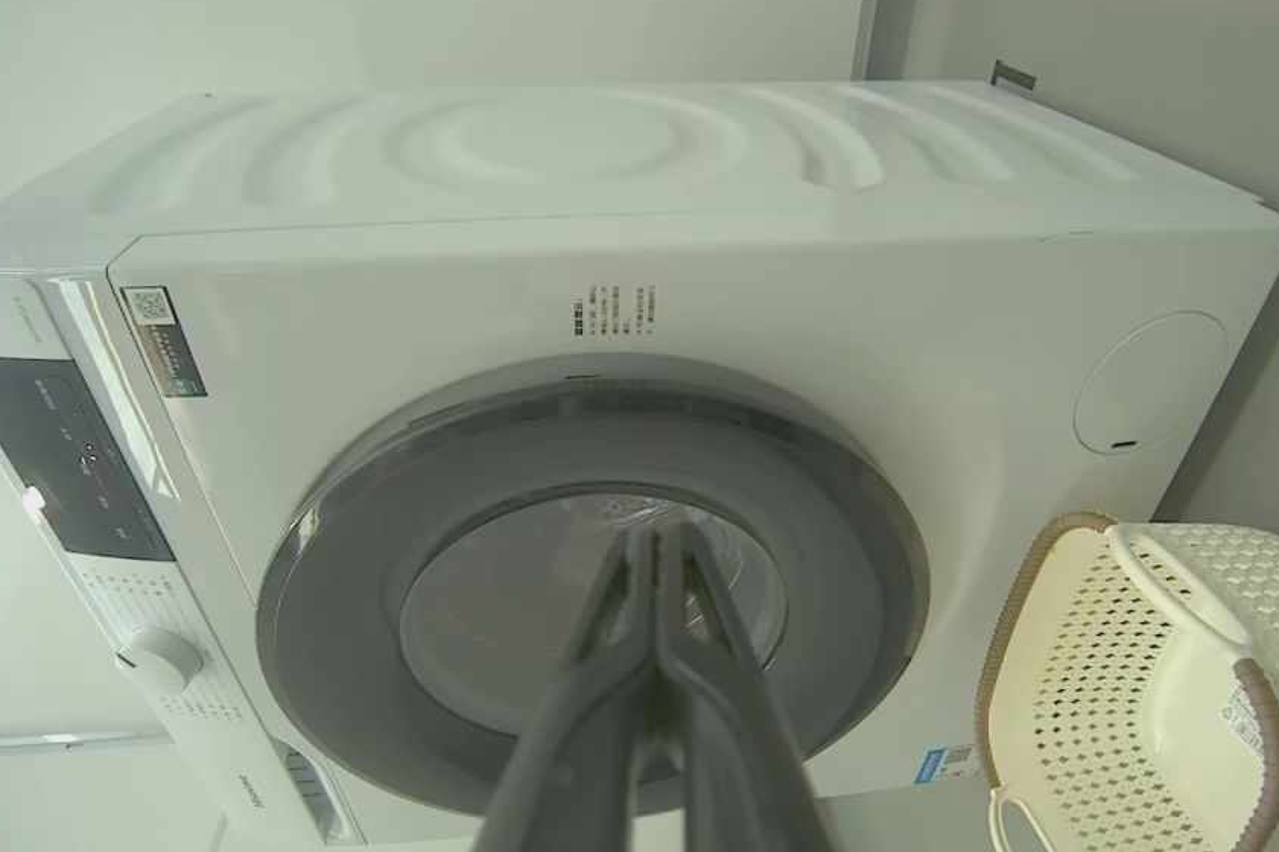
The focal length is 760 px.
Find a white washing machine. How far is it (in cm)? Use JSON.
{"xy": [367, 343], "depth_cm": 36.2}
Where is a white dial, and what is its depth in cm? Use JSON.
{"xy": [157, 659], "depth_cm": 46.8}
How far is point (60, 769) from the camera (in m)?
1.35
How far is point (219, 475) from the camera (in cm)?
39.6
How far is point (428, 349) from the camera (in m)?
0.37
